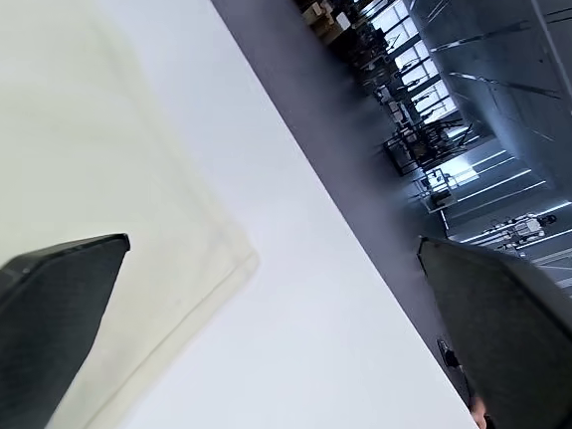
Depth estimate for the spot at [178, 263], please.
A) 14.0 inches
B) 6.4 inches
B

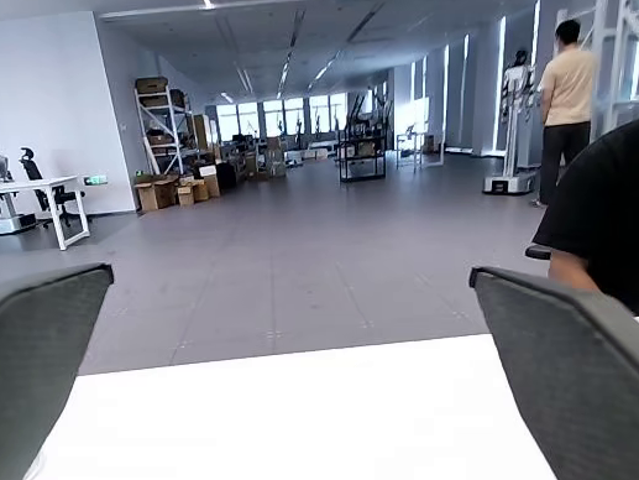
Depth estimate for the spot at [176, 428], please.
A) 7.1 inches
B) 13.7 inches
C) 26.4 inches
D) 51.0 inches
B

